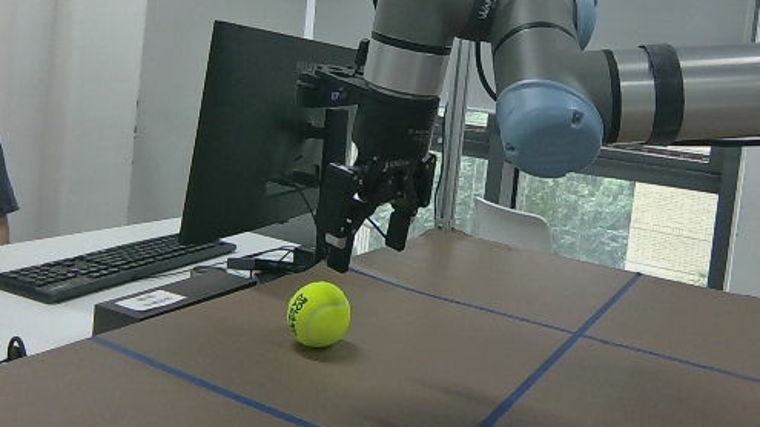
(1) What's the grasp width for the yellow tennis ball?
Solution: roughly 2.6 in
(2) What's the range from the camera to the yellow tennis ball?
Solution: roughly 29.6 in
